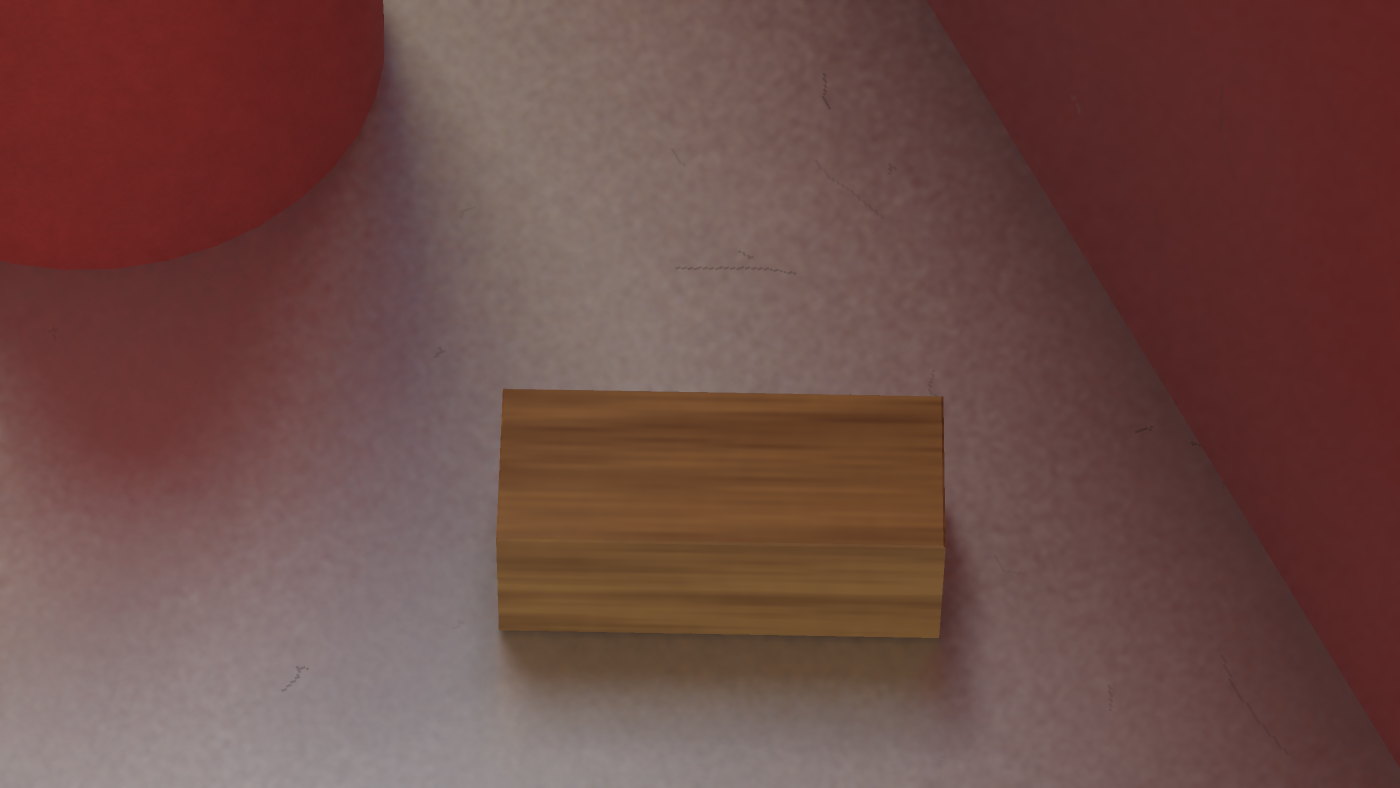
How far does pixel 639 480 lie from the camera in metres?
0.791

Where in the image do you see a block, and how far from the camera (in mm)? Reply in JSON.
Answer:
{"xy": [721, 513], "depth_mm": 788}

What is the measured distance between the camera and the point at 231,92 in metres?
0.820

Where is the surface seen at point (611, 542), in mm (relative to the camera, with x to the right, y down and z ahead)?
(-12, 20, 785)

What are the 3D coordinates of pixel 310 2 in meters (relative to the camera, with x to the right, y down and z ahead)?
(-0.055, -0.055, 0.821)

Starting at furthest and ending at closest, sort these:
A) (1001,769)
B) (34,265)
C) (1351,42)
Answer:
(34,265)
(1001,769)
(1351,42)

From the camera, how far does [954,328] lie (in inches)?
32.89

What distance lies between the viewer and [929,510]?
31.05 inches

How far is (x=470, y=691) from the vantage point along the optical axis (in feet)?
2.611

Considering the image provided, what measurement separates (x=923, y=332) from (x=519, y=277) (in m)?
0.059

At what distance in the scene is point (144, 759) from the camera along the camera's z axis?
0.789 meters

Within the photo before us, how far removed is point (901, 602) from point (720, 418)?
3.5 cm

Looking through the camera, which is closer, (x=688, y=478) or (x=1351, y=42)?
(x=1351, y=42)

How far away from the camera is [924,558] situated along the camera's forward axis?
2.582 ft

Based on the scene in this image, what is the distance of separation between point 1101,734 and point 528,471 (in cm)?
8.6

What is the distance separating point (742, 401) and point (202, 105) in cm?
8.9

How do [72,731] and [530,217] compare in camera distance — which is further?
[530,217]

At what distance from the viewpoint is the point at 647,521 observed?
787 millimetres
